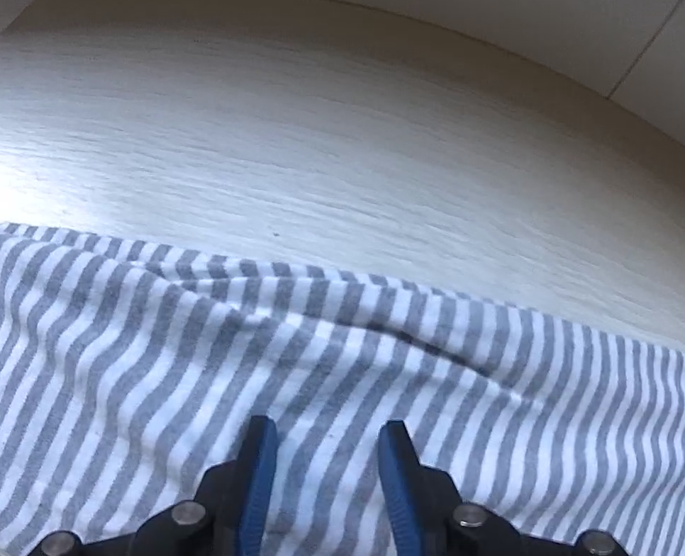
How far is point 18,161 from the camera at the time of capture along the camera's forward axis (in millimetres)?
158

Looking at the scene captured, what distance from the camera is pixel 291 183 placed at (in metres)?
0.17

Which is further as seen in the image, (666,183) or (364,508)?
(666,183)

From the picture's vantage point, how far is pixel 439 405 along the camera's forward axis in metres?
0.14

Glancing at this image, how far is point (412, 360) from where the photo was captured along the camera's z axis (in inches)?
5.44

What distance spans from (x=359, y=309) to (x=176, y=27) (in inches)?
7.38

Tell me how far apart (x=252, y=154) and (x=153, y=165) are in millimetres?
41

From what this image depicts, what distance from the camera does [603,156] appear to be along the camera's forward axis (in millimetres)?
206

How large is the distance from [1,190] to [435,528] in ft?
0.69

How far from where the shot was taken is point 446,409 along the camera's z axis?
5.33 inches

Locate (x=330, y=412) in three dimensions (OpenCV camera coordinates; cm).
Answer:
(-0.4, 4.2, 13.1)

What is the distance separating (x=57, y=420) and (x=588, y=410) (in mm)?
189

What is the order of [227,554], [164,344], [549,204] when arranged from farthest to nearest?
[549,204] > [164,344] > [227,554]

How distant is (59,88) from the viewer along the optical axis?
0.583 feet

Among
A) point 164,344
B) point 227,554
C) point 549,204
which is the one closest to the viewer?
point 227,554

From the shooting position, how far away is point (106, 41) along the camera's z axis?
194 mm

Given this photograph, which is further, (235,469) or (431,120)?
(431,120)

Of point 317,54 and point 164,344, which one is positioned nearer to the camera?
point 164,344

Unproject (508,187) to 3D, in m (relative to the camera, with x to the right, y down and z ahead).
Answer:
(0.074, -0.041, 0.183)

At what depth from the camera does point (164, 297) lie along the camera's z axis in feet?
0.45

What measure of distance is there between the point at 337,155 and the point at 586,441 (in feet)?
0.48

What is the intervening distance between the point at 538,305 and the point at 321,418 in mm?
95

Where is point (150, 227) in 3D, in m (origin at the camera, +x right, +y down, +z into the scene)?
(-0.071, -0.020, 0.152)
